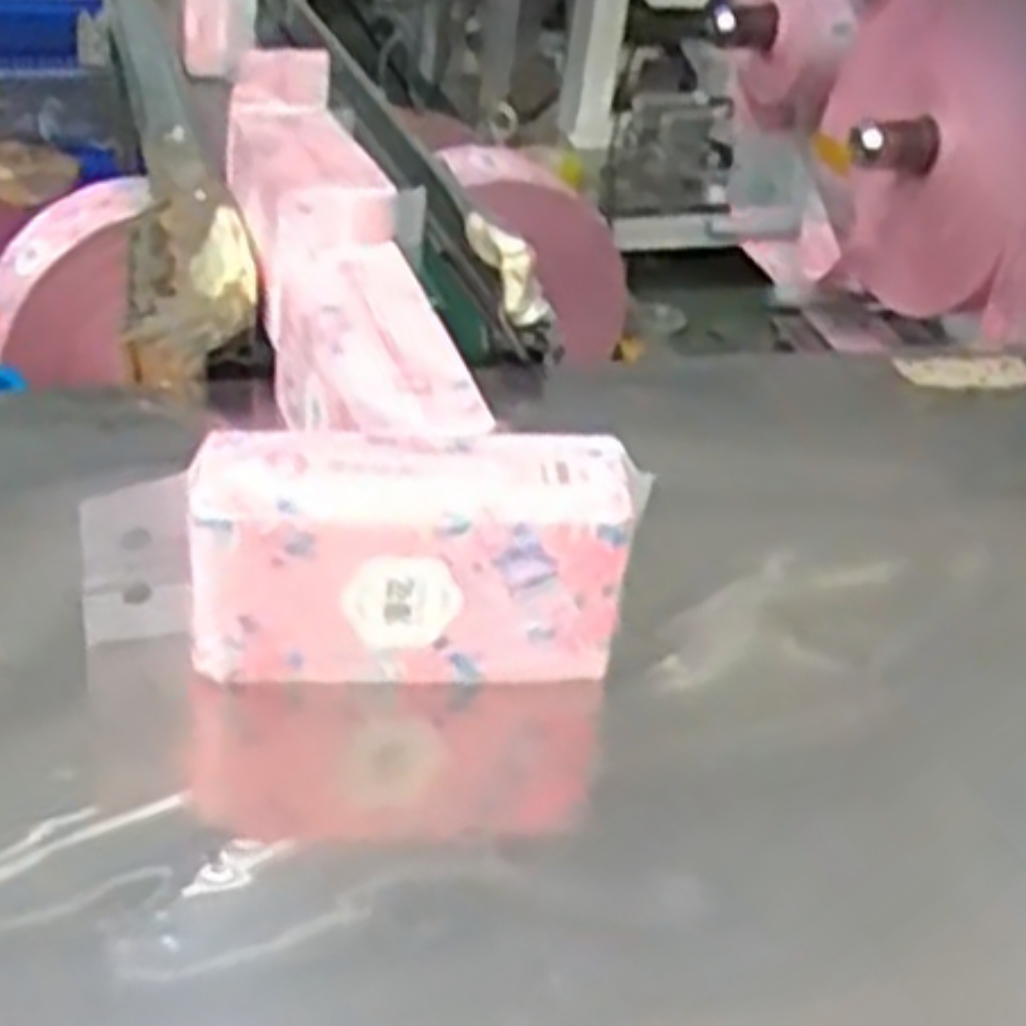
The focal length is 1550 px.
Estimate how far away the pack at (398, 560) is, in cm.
95.1
